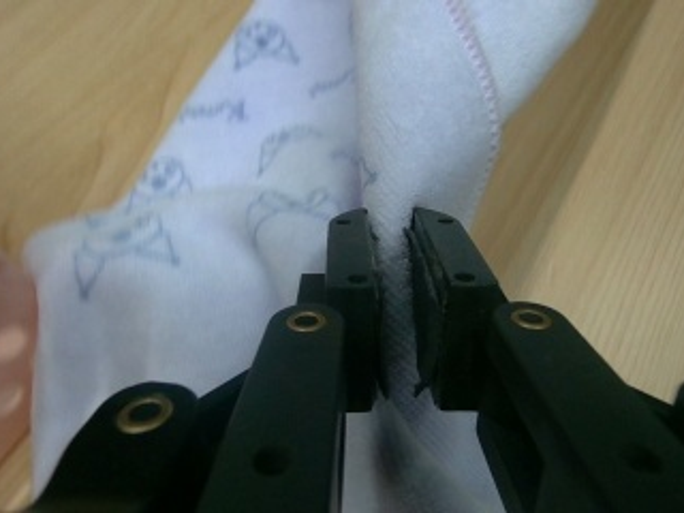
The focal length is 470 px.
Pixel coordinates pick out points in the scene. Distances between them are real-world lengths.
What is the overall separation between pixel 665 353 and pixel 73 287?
0.194m

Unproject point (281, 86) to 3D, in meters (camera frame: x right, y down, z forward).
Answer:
(-0.026, -0.073, 0.200)

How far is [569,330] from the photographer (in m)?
0.071

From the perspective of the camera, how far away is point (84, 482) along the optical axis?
5.2cm

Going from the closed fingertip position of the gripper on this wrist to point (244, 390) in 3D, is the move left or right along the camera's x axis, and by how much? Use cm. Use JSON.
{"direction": "left", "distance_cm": 2.7}

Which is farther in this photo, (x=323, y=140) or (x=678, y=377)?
(x=323, y=140)

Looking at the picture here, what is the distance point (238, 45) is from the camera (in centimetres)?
20.8

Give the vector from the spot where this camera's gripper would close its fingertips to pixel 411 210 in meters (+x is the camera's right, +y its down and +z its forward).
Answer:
(0.005, -0.014, 0.013)

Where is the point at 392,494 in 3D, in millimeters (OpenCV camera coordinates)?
(12, 56, 108)

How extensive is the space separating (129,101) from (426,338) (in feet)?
0.613

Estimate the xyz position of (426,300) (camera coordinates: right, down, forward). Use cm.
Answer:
(1.7, 0.9, 9.2)

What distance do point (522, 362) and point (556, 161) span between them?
14.1cm

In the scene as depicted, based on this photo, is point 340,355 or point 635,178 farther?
point 635,178

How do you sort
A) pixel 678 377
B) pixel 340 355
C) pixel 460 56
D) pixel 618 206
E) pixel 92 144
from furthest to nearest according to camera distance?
pixel 92 144, pixel 618 206, pixel 678 377, pixel 460 56, pixel 340 355

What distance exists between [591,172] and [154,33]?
0.696ft

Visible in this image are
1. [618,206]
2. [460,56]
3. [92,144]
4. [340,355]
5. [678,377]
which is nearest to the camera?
[340,355]

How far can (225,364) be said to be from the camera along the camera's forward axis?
0.457ft

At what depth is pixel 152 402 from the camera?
6.4 centimetres

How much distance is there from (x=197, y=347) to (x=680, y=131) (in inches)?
7.93

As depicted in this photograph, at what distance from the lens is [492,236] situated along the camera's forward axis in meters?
0.169

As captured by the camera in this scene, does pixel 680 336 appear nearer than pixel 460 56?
No

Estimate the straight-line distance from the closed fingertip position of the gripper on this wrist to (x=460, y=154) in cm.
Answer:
4.1

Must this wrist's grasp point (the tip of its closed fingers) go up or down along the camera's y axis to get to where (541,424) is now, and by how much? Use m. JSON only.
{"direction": "down", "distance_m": 0.019}

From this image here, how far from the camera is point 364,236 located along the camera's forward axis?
0.339ft

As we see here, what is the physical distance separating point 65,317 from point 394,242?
0.105 meters

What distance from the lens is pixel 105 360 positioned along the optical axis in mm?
141

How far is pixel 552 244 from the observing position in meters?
0.166
